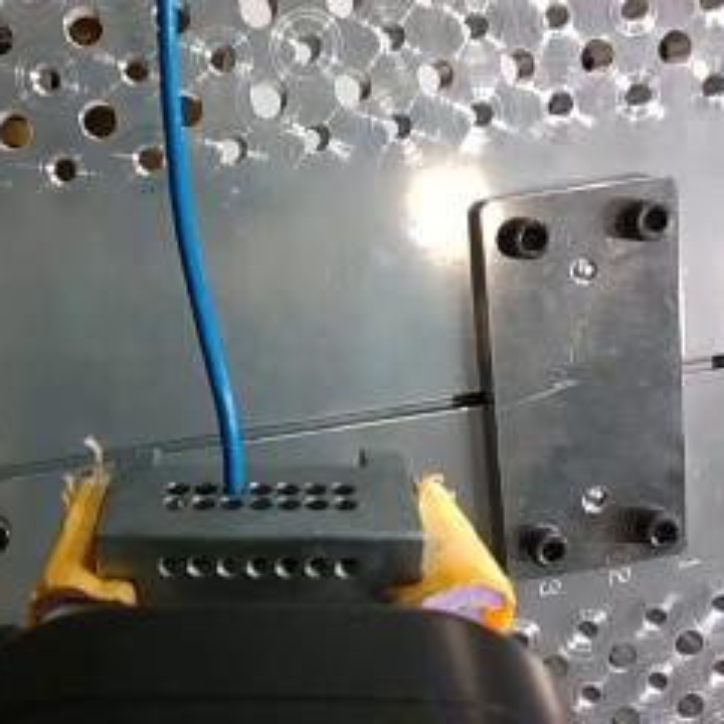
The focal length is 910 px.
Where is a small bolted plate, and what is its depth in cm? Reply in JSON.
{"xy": [577, 306], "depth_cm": 22.8}
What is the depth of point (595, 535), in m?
0.242
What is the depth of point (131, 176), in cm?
21.4
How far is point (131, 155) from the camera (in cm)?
21.3
